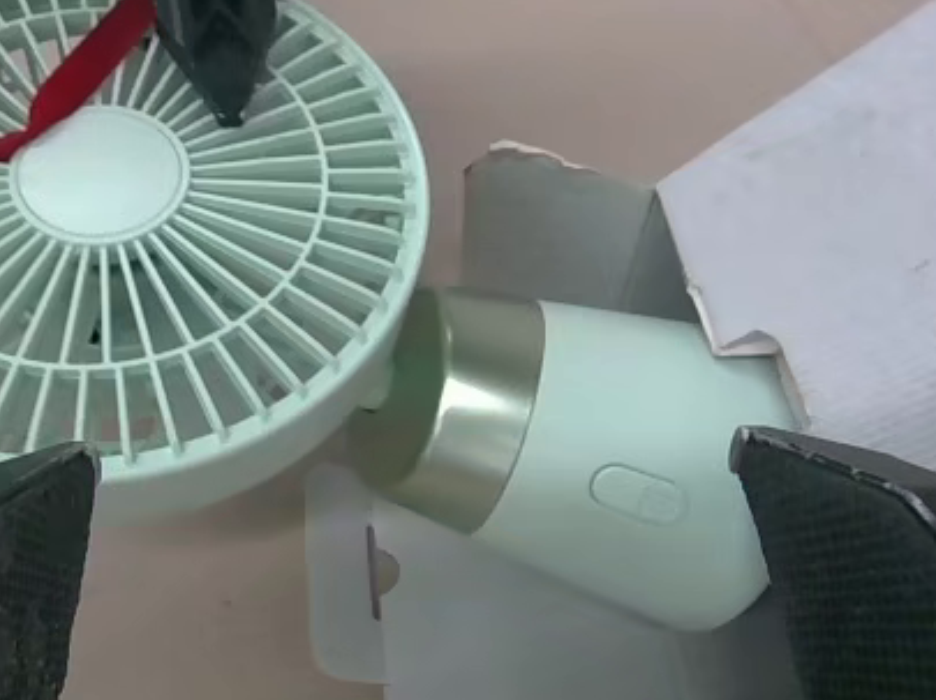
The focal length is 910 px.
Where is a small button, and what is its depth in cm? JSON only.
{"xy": [652, 500], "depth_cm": 17.8}
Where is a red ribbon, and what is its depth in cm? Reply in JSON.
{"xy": [128, 19], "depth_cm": 20.5}
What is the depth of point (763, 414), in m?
0.175
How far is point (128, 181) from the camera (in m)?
0.192
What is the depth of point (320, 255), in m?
0.187
